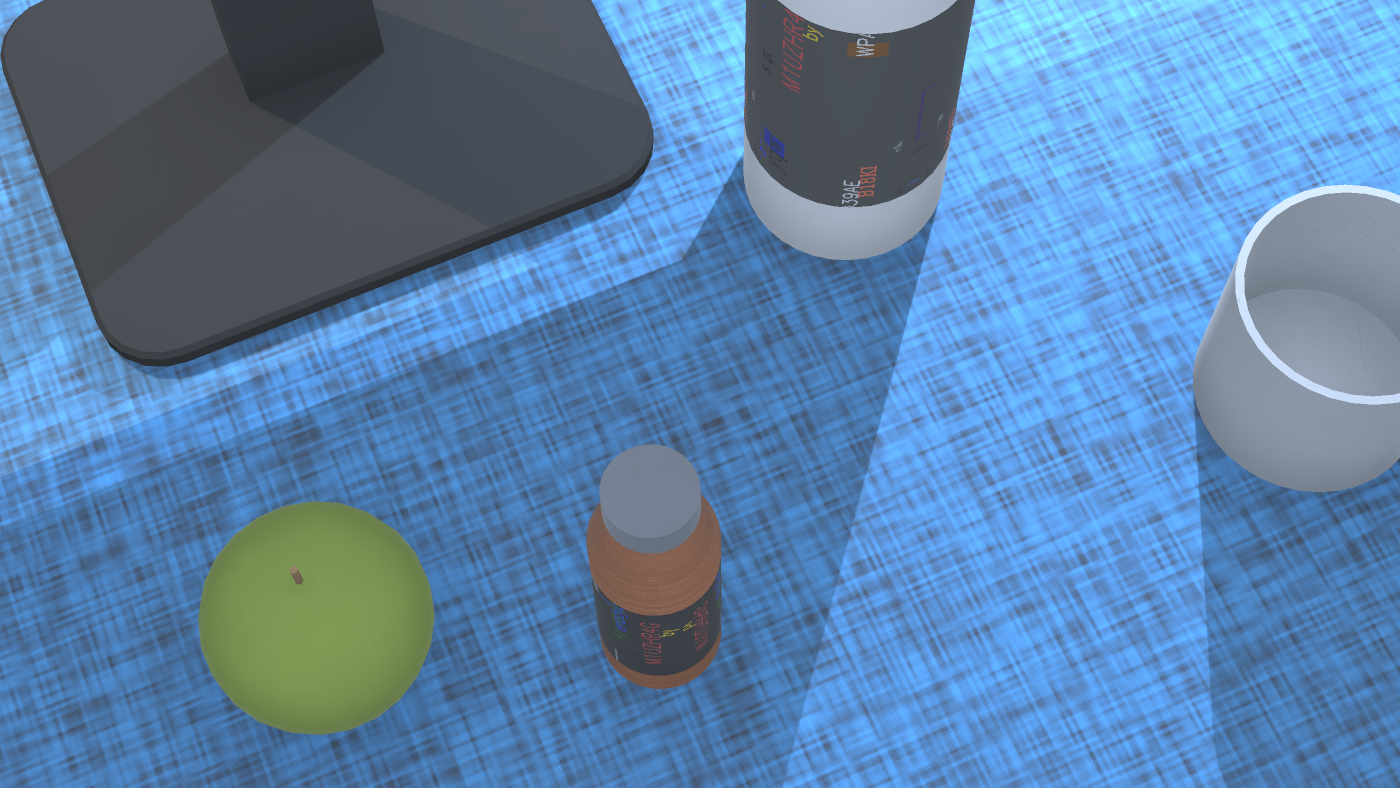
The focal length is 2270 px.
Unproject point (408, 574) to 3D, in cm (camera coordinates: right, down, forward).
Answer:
(-9.5, 5.9, 74.1)

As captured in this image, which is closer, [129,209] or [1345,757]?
[1345,757]

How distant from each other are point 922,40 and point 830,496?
6.83 inches

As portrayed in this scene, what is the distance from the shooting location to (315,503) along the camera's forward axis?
752 millimetres

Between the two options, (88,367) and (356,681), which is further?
(88,367)

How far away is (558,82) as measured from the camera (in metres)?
0.871

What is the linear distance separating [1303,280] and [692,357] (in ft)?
0.739

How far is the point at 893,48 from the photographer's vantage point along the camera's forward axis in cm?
72.2

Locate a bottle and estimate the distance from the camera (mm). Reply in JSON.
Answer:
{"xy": [655, 568], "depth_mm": 687}

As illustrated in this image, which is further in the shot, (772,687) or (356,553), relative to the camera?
(772,687)

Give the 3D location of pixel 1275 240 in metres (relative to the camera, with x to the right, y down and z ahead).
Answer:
(0.201, -0.054, 0.794)

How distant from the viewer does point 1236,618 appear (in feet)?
2.588

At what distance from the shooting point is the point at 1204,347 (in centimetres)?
80.9

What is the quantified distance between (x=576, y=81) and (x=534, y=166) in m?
0.040

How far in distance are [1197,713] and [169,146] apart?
43.1cm

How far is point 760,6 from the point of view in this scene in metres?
0.735

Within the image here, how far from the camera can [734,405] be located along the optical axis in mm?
825

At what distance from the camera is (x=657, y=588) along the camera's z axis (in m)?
0.695
